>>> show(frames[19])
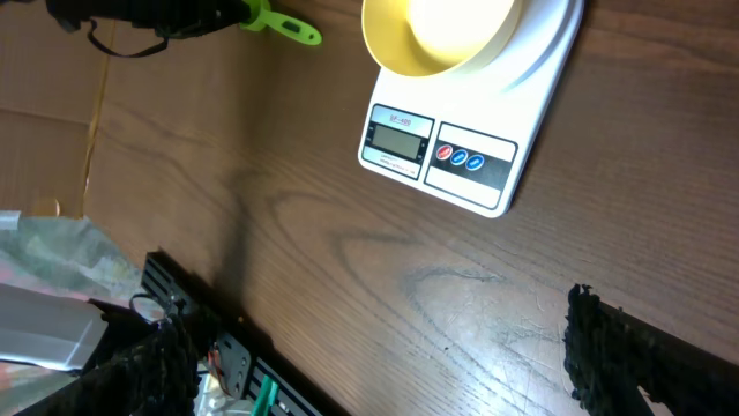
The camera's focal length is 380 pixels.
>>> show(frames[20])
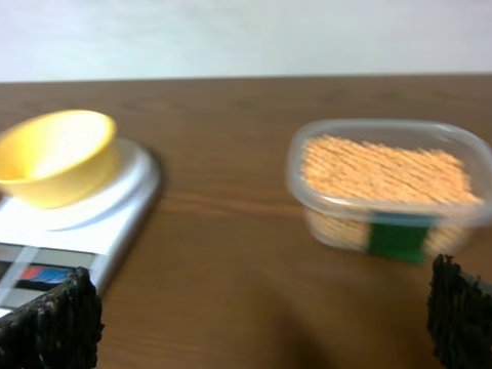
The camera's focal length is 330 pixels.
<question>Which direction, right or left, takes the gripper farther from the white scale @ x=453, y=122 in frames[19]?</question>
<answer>left</answer>
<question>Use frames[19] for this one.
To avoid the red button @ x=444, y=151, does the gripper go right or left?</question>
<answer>left</answer>
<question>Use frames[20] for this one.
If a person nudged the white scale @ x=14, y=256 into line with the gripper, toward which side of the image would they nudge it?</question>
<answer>right</answer>
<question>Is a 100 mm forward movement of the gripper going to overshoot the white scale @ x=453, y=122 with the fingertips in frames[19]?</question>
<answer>no</answer>
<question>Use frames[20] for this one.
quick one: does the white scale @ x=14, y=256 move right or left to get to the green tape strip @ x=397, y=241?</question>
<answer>right</answer>
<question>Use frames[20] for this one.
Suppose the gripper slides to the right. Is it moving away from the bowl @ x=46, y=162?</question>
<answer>yes</answer>
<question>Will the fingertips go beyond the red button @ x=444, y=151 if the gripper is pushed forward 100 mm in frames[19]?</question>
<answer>no</answer>
